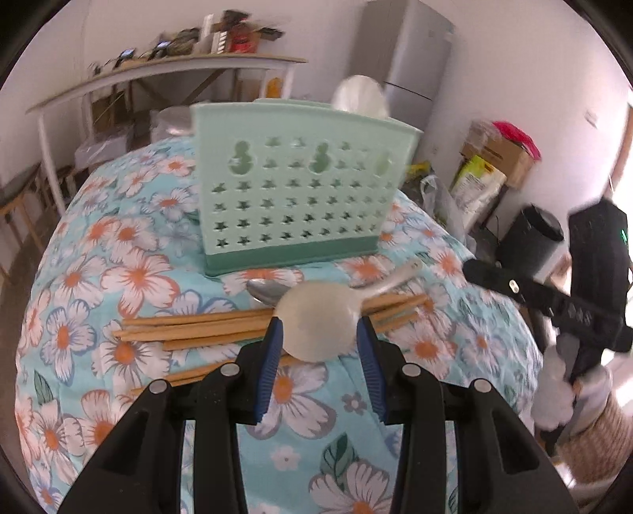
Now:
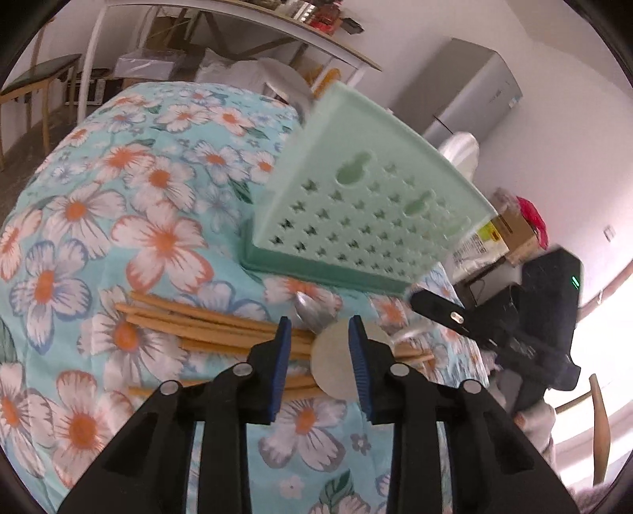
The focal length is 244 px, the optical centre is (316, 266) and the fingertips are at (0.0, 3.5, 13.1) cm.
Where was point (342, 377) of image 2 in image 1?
[315, 342]
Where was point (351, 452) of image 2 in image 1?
[344, 414]
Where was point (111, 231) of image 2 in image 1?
[100, 284]
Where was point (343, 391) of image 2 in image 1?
[319, 355]
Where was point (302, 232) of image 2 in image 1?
[237, 227]
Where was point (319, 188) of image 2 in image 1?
[225, 187]
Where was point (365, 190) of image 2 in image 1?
[263, 170]
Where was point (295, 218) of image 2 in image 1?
[223, 219]
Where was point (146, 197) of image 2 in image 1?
[120, 251]
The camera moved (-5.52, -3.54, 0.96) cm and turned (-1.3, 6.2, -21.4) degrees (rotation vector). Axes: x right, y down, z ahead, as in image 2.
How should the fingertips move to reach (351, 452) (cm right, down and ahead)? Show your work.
Same point in image 1: (344, 414)
Lens distortion: too large to triangulate
Depth by eye ≈ 12.8 cm
Right of the camera ≈ 2.4 cm
Down from the camera ≈ 12.6 cm
Offset = (right, down, depth) − fingertips = (2.4, 12.6, 12.8) − (0.0, 3.5, 13.1) = (2.4, 9.1, -0.3) cm
Would closing now pinch that exact spot? no
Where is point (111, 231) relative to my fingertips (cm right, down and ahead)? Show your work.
Same point in image 1: (100, 284)
Lens distortion: too large to triangulate
Depth by eye ≈ 11.4 cm
Right of the camera ≈ -13.1 cm
Down from the camera ≈ -2.2 cm
Offset = (right, down, depth) − fingertips = (-13.1, -2.2, 11.4) − (0.0, 3.5, 13.1) = (-13.1, -5.7, -1.7) cm
Would closing now pinch that exact spot? no
